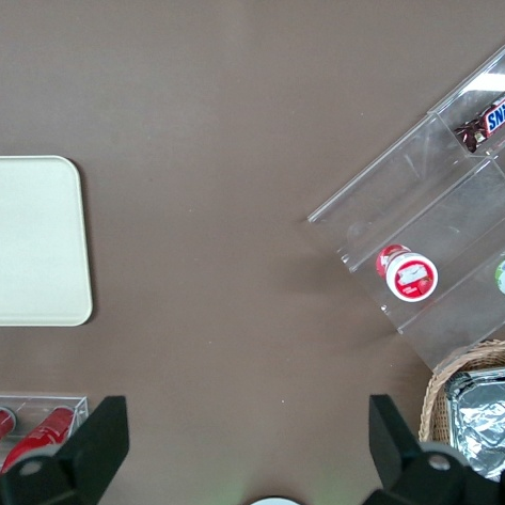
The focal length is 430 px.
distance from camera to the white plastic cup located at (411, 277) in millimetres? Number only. 428
